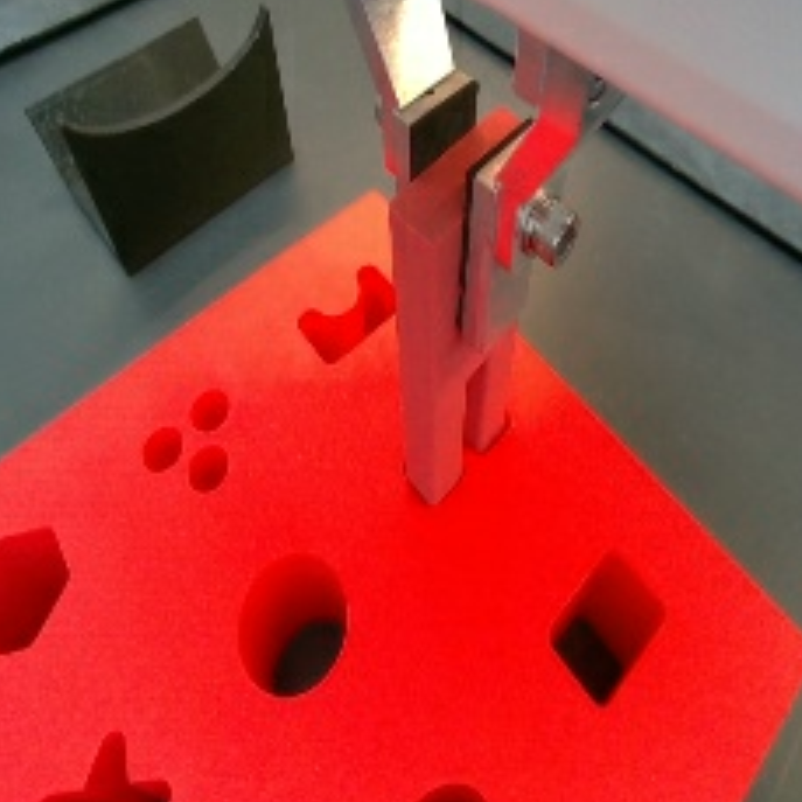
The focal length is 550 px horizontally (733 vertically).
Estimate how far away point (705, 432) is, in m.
0.267
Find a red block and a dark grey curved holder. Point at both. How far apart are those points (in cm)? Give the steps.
Red block: pixel (551, 649), depth ≈ 17.2 cm
Dark grey curved holder: pixel (159, 141), depth ≈ 28.8 cm
Gap across the image ≈ 24.1 cm
Depth gap = 28.8 - 17.2 = 11.6 cm
Straight-line distance = √(gap across the image² + depth gap²) = √(24.1² + 11.6²) = 26.7 cm
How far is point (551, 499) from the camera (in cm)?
19.5
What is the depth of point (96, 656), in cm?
17.0
